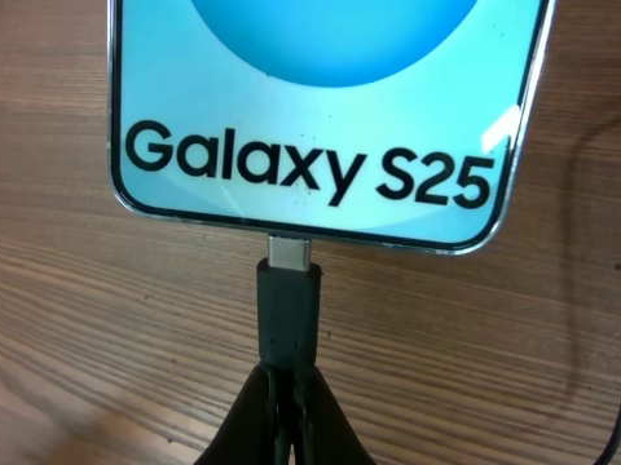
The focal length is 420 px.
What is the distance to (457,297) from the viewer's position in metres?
0.262

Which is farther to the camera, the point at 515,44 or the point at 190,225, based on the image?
the point at 190,225

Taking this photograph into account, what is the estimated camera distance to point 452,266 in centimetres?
26.3

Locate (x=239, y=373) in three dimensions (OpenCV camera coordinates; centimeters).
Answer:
(-5.1, 10.1, 29.8)

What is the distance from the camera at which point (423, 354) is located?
266 millimetres

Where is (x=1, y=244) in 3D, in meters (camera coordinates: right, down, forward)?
(-0.281, 0.011, 0.364)

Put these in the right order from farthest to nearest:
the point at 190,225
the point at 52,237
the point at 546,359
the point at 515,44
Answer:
1. the point at 52,237
2. the point at 190,225
3. the point at 546,359
4. the point at 515,44

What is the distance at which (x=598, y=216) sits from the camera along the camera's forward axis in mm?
244

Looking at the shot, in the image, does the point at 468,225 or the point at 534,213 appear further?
the point at 534,213

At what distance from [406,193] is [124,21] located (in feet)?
0.178

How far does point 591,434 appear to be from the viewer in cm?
24.1

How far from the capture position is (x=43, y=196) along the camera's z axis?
353 millimetres

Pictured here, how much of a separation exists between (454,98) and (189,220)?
0.159 feet

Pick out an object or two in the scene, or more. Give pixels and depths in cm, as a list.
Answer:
- charger connector [290, 310]: 8.5 cm

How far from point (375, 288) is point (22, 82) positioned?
1.189 feet

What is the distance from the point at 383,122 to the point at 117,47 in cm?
4.6

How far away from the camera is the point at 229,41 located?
6.7 centimetres

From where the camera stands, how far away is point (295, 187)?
71 mm
